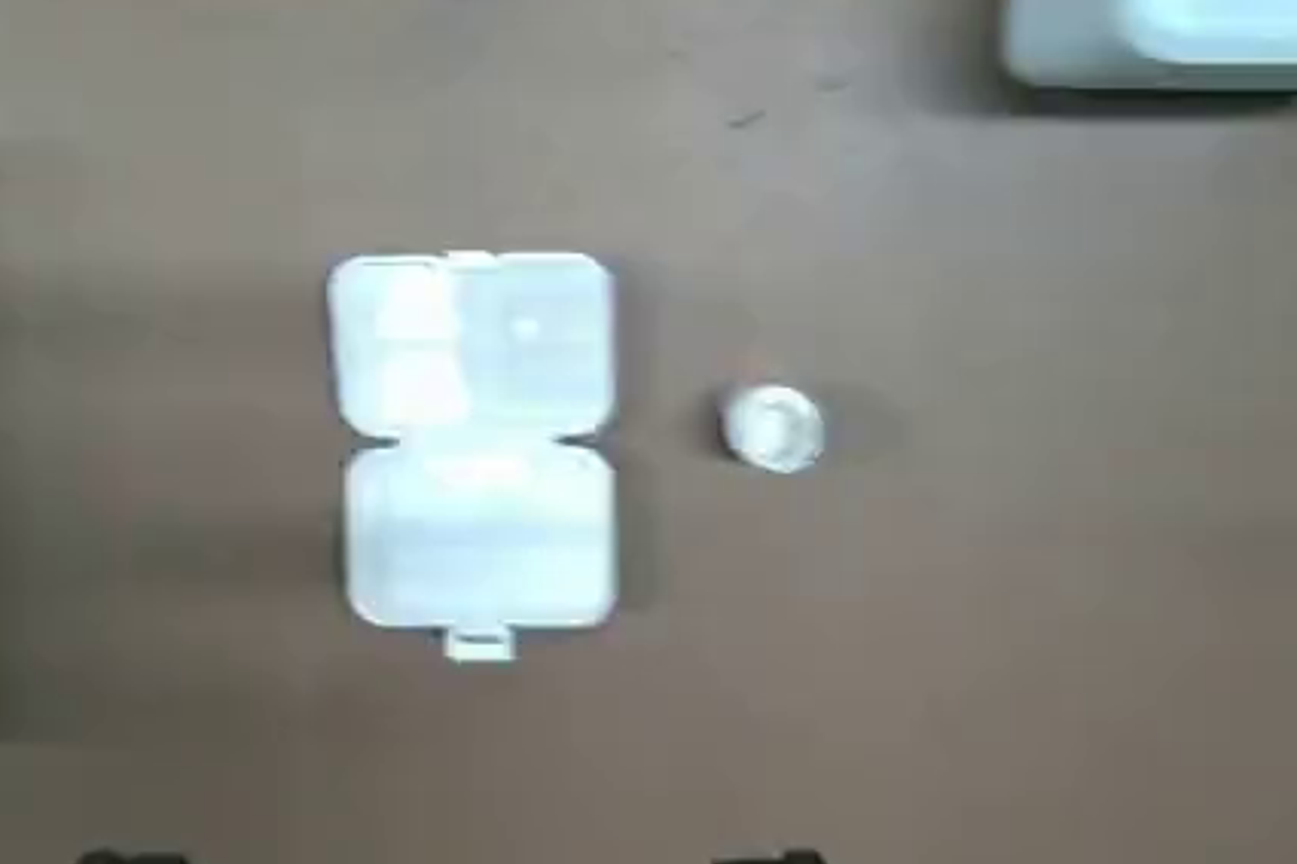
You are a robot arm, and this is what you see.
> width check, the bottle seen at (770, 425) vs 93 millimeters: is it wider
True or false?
False.
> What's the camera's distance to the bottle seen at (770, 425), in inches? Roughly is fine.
18
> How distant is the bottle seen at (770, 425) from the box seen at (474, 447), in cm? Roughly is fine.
12
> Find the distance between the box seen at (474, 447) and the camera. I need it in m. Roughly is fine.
0.49
